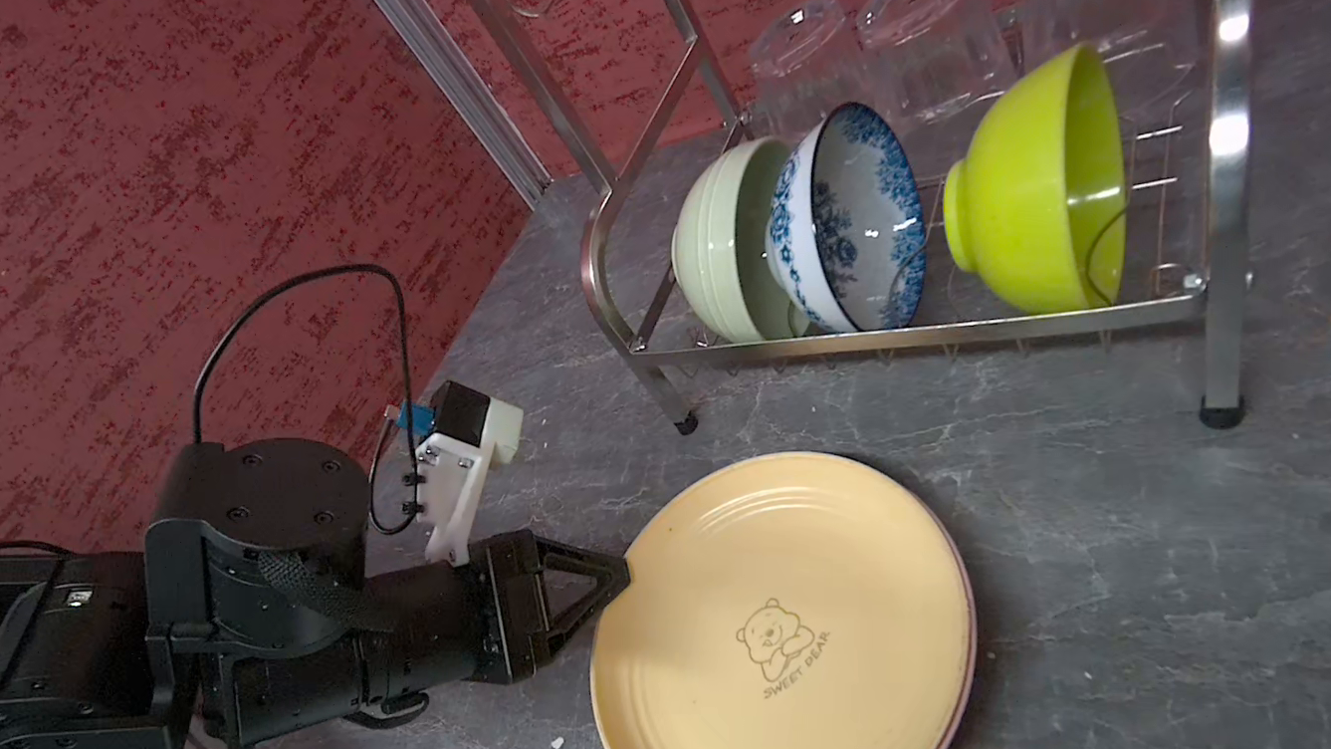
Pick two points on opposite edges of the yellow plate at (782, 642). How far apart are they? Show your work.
Physical span ~ 19.3 cm
Edge pixels: (628, 588), (955, 727)
Span in pixels = sqrt((955 - 628)**2 + (727 - 588)**2) = 355 px
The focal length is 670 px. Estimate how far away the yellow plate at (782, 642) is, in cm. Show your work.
Distance from the camera = focal length * physical span / span in pixels = 670 * 19.3 / 355 = 36.4 cm
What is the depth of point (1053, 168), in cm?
26.8
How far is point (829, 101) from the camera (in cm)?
44.5
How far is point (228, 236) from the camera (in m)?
0.682
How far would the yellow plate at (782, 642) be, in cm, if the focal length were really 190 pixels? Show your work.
Distance from the camera = focal length * physical span / span in pixels = 190 * 19.3 / 355 = 10.3 cm
